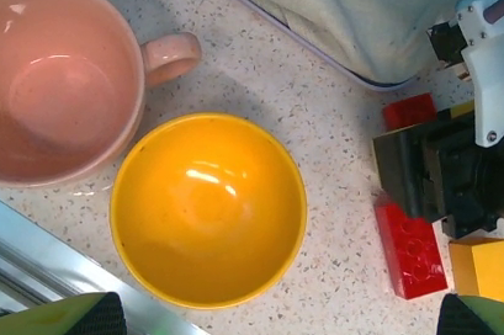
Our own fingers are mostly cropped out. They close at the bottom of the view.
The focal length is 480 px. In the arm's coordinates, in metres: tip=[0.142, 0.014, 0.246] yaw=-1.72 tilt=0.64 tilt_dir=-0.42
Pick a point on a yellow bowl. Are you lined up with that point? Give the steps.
Yellow bowl: pixel (208, 208)
Going straight down, the gripper lands at: (216, 245)
Error right in the image ≈ -0.006 m
Error up in the image ≈ 0.024 m
Image right, in the arm's axes = (cos(yaw), sin(yaw)) = (cos(-1.72), sin(-1.72)) = (-0.149, -0.989)
Image up, in the arm's axes = (-sin(yaw), cos(yaw)) = (0.989, -0.149)
Move = error right * image right + error up * image up = -0.006 * (-0.149, -0.989) + 0.024 * (0.989, -0.149) = (0.025, 0.002) m
Goal = tip + move = (0.142, 0.014) + (0.025, 0.002) = (0.167, 0.016) m
Length of the move = sqrt(0.025^2 + 0.002^2) = 0.025 m
Lined up (within 0.02 m)? 0.025 >= 0.02, so no
